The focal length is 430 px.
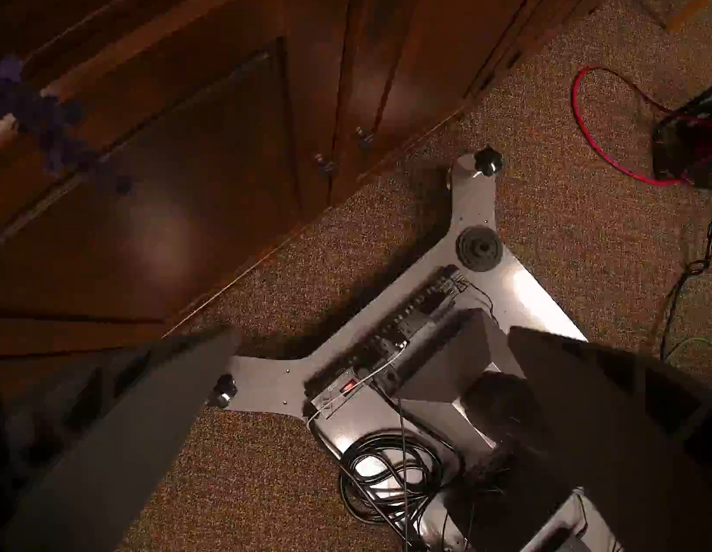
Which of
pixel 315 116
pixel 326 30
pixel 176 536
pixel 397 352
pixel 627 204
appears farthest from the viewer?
pixel 627 204

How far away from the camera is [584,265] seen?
1.000 m

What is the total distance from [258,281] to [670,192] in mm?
1112

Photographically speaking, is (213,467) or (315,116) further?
(213,467)

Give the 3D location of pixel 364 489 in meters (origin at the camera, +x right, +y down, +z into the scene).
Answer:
(0.015, 0.393, 0.790)

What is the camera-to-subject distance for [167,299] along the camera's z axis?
2.004 feet

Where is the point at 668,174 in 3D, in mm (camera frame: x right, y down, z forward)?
(862, -262, 1040)

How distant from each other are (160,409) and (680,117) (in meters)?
1.350

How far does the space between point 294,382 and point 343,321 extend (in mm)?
174

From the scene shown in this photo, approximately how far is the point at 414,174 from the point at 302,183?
48.3cm

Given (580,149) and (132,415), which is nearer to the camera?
(132,415)

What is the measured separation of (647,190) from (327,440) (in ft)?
3.358

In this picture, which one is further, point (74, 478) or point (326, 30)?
point (326, 30)

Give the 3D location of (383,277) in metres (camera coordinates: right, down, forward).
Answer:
(0.063, 0.009, 0.952)

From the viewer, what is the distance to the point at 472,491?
2.471ft

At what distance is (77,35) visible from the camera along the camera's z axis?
6.84 inches

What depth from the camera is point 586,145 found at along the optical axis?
1.041 metres

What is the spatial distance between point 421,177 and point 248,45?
2.570 ft

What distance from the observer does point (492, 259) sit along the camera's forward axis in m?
0.872

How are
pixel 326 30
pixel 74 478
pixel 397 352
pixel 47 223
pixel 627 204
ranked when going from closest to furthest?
1. pixel 74 478
2. pixel 47 223
3. pixel 326 30
4. pixel 397 352
5. pixel 627 204

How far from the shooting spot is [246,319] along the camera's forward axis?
0.914 m

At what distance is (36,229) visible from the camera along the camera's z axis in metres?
0.251

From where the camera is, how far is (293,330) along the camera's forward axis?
921 mm
